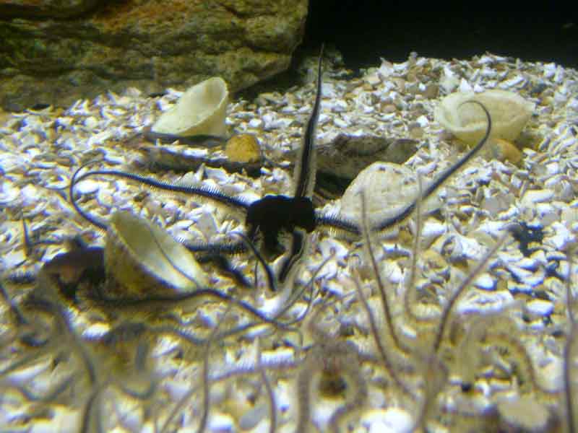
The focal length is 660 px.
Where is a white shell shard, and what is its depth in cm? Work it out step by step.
Location: (148, 259)
Edges: (106, 236), (205, 286)
Apparent span = sqrt((205 - 106)^2 + (286 - 236)^2) = 111 px
Physical span: about 4.0 cm
Distance from the camera = focal length * physical span / apparent span = 660 * 4.0 / 111 = 23.8 cm
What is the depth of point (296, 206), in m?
0.255
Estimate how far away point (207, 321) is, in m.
0.230
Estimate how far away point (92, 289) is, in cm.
23.2
